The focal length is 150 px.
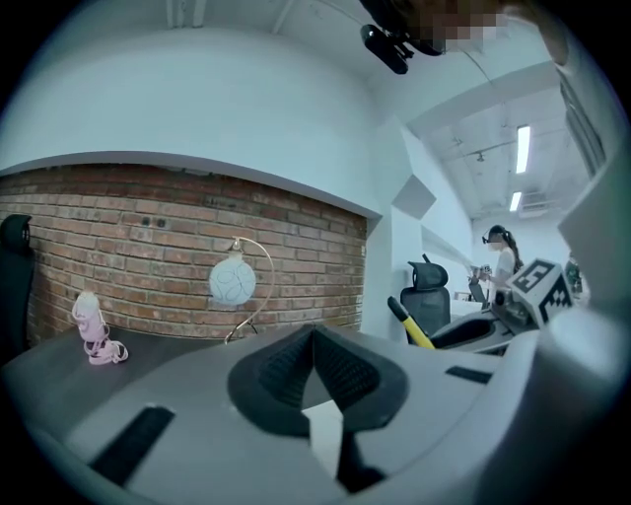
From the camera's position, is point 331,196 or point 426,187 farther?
point 426,187

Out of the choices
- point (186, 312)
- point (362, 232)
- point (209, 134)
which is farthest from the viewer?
point (362, 232)

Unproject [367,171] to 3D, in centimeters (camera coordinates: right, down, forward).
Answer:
(31.2, -48.8, 80.2)

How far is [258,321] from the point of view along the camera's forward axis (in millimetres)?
584

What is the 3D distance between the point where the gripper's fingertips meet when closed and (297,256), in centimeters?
59.4

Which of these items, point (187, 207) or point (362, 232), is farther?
point (362, 232)

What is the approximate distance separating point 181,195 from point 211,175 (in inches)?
5.88

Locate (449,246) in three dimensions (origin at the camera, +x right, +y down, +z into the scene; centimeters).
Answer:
(175.5, -7.9, 156.2)

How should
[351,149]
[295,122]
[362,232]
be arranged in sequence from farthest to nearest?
[362,232], [351,149], [295,122]

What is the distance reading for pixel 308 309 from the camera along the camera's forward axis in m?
0.705

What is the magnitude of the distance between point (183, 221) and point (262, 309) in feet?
1.582

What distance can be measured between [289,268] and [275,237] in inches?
6.16

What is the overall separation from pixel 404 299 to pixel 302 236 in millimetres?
583

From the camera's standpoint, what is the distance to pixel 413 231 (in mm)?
904

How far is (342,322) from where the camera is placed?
808mm

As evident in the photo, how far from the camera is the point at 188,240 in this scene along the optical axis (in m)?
0.467

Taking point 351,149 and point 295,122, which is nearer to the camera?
point 295,122

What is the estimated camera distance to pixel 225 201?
54.4 cm

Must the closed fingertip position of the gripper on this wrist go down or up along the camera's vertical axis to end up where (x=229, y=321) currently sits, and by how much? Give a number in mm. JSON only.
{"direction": "down", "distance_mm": 227}

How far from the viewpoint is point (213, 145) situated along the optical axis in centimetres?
39.9

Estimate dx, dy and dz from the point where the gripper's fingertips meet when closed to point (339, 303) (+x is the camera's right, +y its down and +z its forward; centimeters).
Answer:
(12.9, 23.5, 69.4)

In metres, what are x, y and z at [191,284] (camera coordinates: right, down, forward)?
(-0.470, 0.124, 0.464)

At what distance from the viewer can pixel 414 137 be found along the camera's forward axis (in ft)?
2.690

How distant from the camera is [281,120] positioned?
53.5cm

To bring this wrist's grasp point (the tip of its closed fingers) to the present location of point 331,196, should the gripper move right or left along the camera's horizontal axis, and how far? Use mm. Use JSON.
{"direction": "right", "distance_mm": 69}

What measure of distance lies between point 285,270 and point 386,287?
55.8 cm

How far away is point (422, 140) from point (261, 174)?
4.510ft
